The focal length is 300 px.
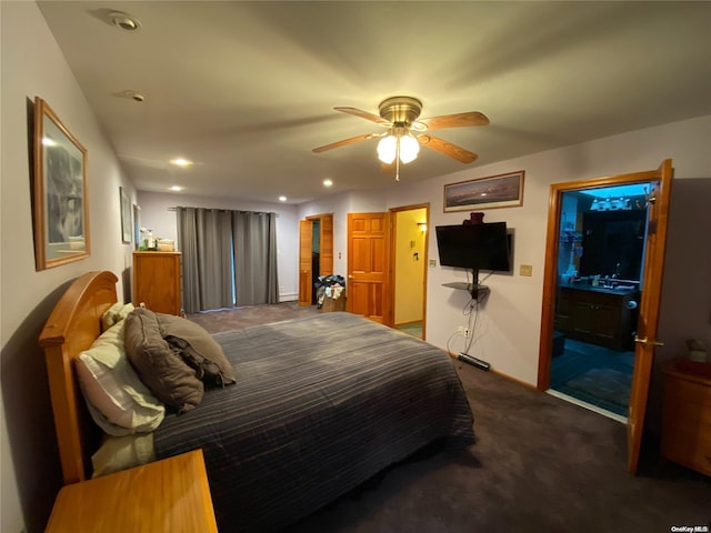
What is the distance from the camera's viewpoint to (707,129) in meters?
2.06

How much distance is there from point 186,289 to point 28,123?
17.3 feet

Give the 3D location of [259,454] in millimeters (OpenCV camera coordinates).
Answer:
(-446, 874, 1376)

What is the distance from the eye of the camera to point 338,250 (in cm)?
565

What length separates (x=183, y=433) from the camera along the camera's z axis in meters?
1.28

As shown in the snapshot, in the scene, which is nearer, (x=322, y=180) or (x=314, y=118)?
(x=314, y=118)

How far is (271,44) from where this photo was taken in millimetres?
1366

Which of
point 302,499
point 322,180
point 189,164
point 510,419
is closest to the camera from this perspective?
point 302,499

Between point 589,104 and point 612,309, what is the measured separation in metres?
3.34

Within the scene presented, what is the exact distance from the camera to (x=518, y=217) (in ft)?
10.3

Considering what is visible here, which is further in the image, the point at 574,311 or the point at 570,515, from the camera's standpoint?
the point at 574,311

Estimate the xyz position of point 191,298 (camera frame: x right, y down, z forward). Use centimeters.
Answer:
(-322, 62, 582)

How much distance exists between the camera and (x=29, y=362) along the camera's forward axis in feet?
3.41

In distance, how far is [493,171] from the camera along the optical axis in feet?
10.9

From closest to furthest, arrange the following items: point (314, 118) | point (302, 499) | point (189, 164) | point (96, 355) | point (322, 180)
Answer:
1. point (96, 355)
2. point (302, 499)
3. point (314, 118)
4. point (189, 164)
5. point (322, 180)

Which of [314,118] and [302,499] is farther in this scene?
[314,118]

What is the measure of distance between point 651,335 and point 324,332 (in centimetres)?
223

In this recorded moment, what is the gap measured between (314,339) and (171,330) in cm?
107

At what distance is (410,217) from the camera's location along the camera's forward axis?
5.32m

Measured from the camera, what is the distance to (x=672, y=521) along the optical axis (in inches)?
64.1

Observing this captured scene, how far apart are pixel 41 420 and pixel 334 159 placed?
284 centimetres

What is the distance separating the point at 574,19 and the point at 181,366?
7.52 feet

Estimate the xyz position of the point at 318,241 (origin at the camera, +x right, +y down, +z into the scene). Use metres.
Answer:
(-0.89, -0.60, 7.12)
